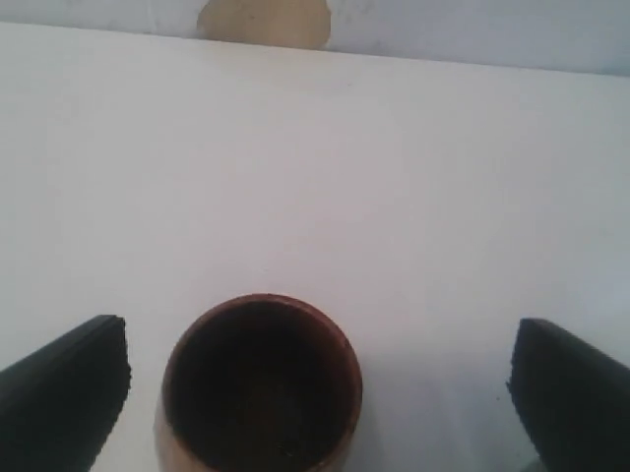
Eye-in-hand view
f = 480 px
Query: How far should the hand move laterally to line up with the wooden cup at (x=260, y=394), in cm? Roughly is fine. Say it as you would aloud.
Result: Three centimetres to the left.
Query: Approach-axis distance from fingertips to the wooden cup at (x=260, y=394), please. Answer in cm. Roughly is fine. Say it as you would aloud.
Result: Eight centimetres.
